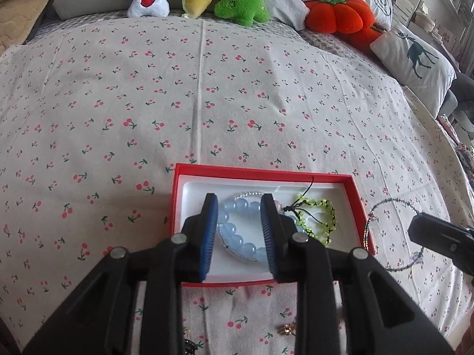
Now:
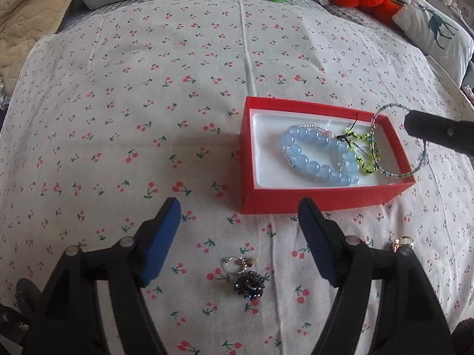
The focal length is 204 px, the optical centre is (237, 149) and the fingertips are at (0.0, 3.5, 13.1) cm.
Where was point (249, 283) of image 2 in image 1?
[180, 351]
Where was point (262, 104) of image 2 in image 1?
[195, 170]
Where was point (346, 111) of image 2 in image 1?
[300, 175]
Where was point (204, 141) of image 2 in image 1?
[136, 202]
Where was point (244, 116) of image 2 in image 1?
[174, 185]
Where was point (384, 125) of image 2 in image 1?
[346, 183]
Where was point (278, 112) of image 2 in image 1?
[214, 179]
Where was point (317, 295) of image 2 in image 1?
out of view
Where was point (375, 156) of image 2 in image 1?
[331, 225]
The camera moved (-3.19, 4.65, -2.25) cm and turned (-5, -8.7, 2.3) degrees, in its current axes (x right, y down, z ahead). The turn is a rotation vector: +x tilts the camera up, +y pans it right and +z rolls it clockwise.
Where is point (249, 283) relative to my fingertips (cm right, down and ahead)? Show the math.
In image 1: (180, 351)
Lens distortion: too large to triangulate
Depth ~ 13.5 cm
Right of the camera ~ 0.9 cm
Down from the camera ~ 10.5 cm
Offset = (right, down, depth) - fingertips = (0.9, 10.5, 13.5) - (0.0, 3.5, 13.1) = (0.9, 7.0, 0.4) cm
Between the fingers? no
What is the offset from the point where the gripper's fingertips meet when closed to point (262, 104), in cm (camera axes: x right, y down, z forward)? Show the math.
In image 1: (195, 170)
Lens distortion: small
Corrected for the turn = (195, 170) rotated by (5, 8.7, -2.3) degrees = (227, 153)
Disparity in y = 153 - 104 = 49 px
Pixels from centre = 153 - 149 = 4 px
Depth = (focal length * move down - pixels from centre * move ahead) / disparity = (204 * 4.65 - 4 * (-2.25)) / 49 = (948.6 - (-9)) / 49 = 957.6 / 49 = 19.5 cm
Right of the camera ~ 2.4 cm
Down from the camera ~ -4.5 cm
Offset = (right, down, depth) - fingertips = (2.4, -4.5, 19.5) - (0.0, 3.5, 13.1) = (2.4, -8.0, 6.4) cm
Between the fingers? no
